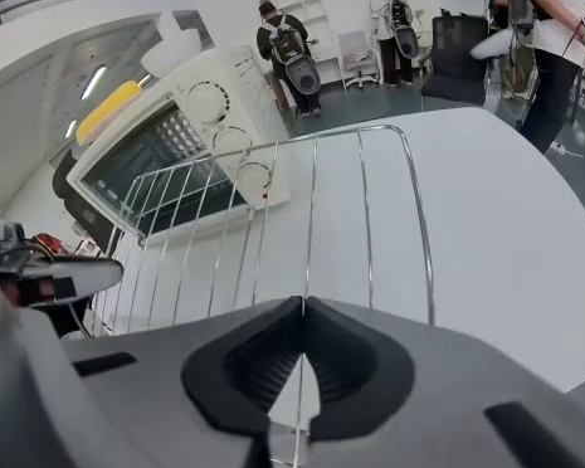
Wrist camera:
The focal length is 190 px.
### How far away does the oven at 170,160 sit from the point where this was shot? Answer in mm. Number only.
516

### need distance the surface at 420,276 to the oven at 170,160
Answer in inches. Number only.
27.3

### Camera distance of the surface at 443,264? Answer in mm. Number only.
207

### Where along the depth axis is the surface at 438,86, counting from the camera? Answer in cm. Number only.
94.4

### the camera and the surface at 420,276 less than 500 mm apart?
Yep

